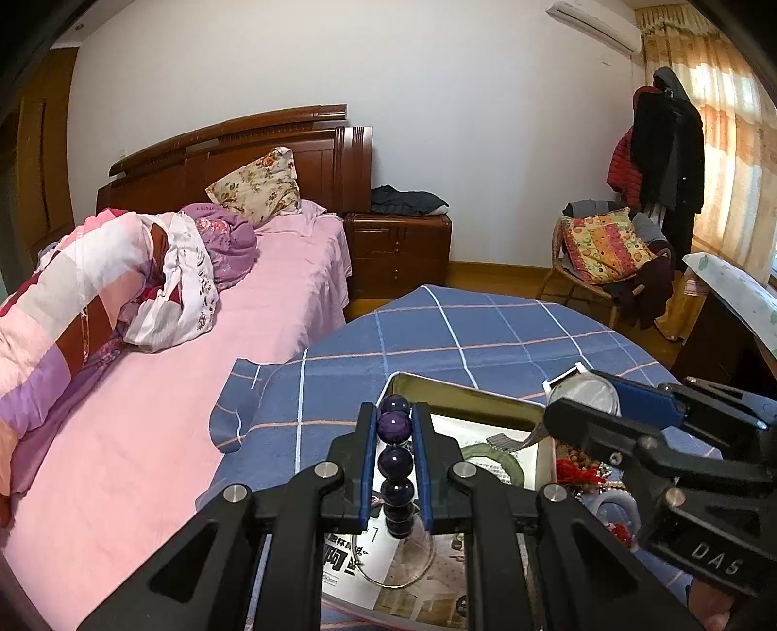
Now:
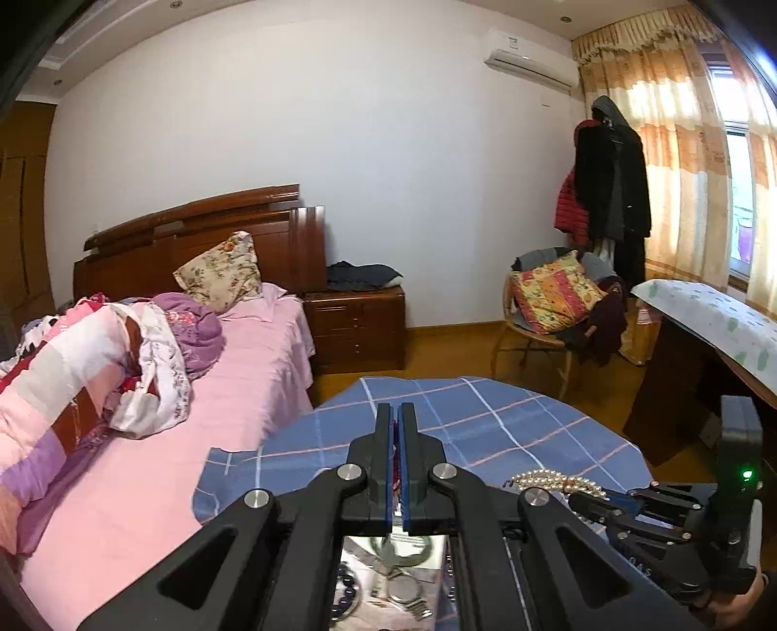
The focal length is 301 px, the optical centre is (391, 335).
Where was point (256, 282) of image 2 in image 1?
[295, 197]
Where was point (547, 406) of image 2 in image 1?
[621, 343]
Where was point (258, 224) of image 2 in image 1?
[300, 141]
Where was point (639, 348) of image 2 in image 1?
[674, 323]
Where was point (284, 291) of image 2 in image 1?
[324, 210]
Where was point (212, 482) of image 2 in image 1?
[236, 398]
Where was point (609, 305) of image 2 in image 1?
[657, 268]
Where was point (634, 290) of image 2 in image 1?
[685, 258]
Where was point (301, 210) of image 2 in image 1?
[348, 129]
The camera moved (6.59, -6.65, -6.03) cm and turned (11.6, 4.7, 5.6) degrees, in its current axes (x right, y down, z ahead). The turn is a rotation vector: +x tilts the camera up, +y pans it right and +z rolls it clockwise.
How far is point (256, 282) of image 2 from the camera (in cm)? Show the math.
Match in image 1: (295, 197)
Lens distortion: too large to triangulate
Estimated depth ≈ 135.8 cm
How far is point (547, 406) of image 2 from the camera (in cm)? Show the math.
Match in image 1: (621, 343)
Lens distortion: too large to triangulate
Estimated depth ≈ 45.6 cm
